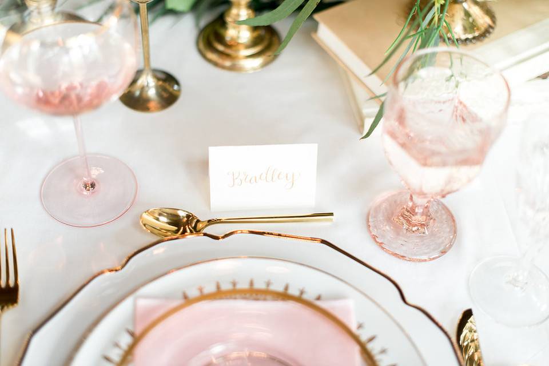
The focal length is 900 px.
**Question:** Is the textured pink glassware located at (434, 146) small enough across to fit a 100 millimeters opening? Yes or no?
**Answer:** Yes

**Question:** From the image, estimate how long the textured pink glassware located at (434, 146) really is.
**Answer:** Approx. 164 millimeters

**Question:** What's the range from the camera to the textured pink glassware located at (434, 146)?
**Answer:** Approx. 680 millimeters

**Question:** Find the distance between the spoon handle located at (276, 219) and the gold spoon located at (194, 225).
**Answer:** Approx. 67 millimeters

